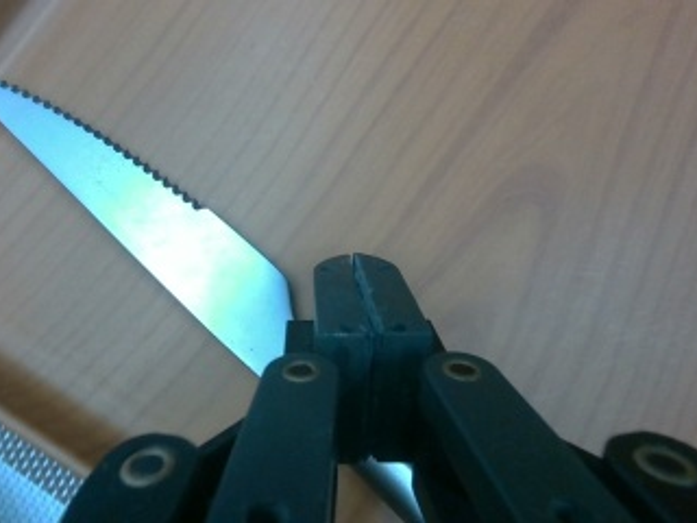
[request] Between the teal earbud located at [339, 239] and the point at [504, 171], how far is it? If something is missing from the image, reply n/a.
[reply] n/a
[request] Find the knife blade and give the pixel. If something is missing from the image, reply n/a.
[reply] [179, 240]
